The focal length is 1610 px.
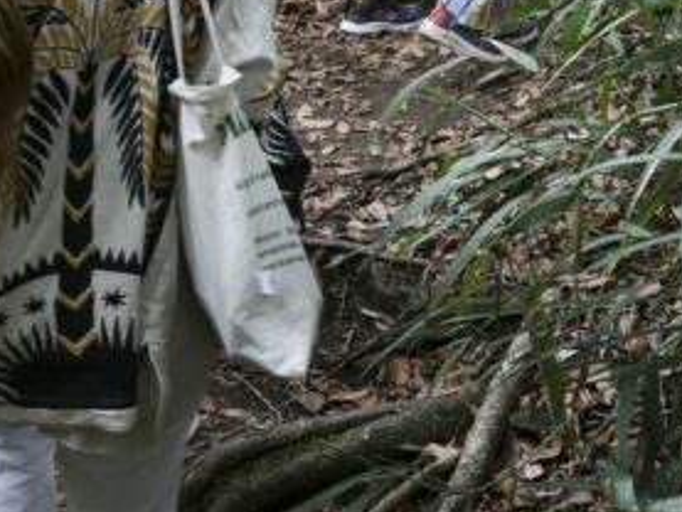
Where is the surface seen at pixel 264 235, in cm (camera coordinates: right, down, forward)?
(-11, -3, 231)

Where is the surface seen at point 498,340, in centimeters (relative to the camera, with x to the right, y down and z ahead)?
(36, 19, 365)

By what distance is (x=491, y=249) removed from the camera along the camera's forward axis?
3527mm

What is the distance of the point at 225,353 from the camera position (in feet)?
8.59

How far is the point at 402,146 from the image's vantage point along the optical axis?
16.9 ft

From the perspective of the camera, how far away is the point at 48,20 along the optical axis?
2249 millimetres

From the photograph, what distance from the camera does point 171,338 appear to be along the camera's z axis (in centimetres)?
248

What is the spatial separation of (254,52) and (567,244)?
1382 mm

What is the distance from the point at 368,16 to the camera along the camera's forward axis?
19.7 ft

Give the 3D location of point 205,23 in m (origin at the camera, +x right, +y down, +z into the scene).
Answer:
(-0.20, -0.34, 2.32)

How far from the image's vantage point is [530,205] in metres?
3.02

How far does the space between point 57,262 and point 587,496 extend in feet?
4.10

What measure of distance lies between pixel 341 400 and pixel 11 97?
6.42 ft

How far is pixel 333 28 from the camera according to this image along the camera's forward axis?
20.7 feet

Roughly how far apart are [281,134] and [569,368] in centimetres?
92

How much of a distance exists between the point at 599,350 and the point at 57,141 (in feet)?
4.14

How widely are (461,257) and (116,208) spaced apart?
861mm

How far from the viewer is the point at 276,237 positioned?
91.4 inches
